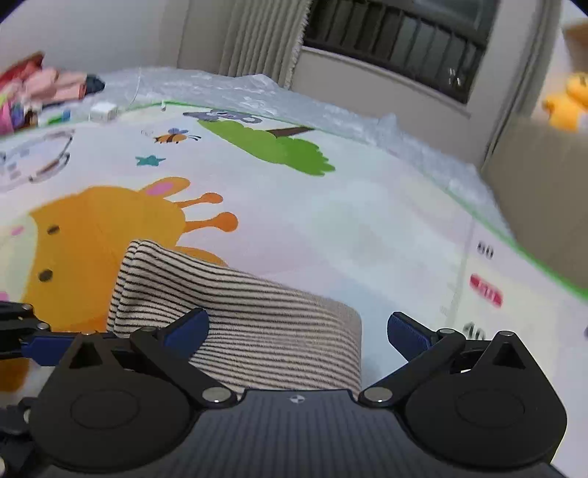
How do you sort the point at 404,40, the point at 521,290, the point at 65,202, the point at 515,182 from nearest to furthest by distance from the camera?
the point at 65,202
the point at 521,290
the point at 515,182
the point at 404,40

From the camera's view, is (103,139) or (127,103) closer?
(103,139)

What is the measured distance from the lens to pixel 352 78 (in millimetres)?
1621

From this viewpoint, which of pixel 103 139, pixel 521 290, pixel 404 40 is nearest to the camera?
pixel 521 290

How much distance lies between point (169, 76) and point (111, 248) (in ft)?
3.53

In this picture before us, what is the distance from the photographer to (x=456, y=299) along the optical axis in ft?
0.82

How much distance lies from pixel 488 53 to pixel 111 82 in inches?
83.19

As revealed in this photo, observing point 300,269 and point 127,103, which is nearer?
point 300,269

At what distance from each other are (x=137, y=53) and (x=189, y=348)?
1.82 metres

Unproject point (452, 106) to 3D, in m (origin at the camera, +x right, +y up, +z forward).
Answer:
(1.045, 0.943, 1.433)

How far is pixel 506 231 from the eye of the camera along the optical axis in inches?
19.48

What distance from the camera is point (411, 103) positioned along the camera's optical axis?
1553 mm

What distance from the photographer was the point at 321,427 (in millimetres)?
47

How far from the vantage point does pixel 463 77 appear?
1.35 metres

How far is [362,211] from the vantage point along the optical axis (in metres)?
0.33

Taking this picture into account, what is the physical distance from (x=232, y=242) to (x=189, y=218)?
0.160ft

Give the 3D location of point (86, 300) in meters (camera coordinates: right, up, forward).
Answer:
(-0.152, -0.038, 0.155)

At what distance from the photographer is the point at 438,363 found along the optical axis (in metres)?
0.07

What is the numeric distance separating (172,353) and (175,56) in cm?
202.1

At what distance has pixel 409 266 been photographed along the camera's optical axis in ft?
0.90

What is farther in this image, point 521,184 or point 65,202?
point 521,184

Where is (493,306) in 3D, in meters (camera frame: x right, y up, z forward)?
(0.234, -0.068, 0.258)

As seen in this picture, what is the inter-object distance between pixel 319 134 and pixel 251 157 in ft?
0.75
